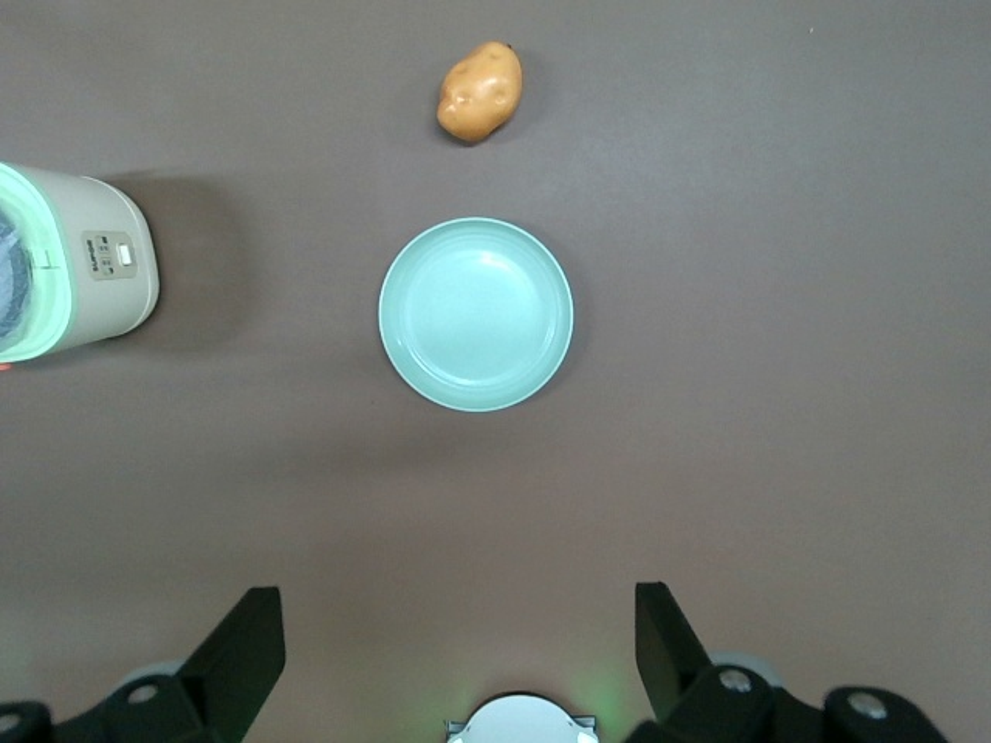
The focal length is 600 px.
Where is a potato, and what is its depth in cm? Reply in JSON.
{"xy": [480, 90], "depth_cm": 53.3}
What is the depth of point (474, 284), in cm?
61.0
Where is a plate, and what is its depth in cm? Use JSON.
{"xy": [474, 313], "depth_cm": 61.6}
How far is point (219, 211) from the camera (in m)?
0.613
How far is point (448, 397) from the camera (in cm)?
62.8
